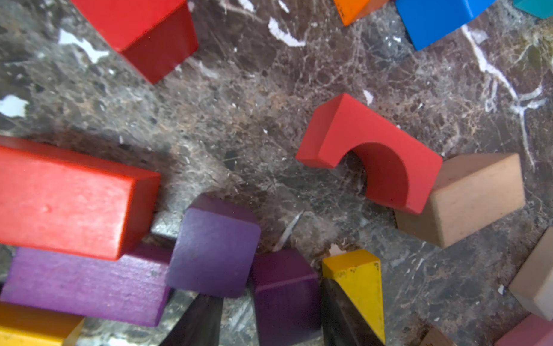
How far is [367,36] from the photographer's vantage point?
0.119 metres

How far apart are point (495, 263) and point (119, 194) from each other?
0.800 ft

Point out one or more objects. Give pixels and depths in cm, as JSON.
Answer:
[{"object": "dark purple brick", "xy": [285, 303], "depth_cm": 8.5}, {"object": "red bar", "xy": [56, 197], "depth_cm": 6.4}]

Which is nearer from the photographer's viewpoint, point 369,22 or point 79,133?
point 79,133

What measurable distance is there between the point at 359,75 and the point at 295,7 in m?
0.049

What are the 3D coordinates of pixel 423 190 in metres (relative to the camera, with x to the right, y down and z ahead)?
(0.071, 0.008, 0.100)

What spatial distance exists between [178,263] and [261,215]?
48 mm

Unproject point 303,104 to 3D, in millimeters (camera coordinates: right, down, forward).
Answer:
(15, -35, 113)

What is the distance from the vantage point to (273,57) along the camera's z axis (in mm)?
107

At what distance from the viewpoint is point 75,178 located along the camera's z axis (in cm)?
6.5

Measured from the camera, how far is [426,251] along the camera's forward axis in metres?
0.140

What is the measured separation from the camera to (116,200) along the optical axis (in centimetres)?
6.8

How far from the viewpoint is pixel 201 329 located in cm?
6.8

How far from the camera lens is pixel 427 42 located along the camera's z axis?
0.390 ft

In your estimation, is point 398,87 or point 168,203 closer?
point 168,203

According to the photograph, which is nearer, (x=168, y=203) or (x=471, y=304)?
(x=168, y=203)

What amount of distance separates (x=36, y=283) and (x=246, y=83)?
11.8 cm

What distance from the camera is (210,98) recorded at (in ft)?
0.329
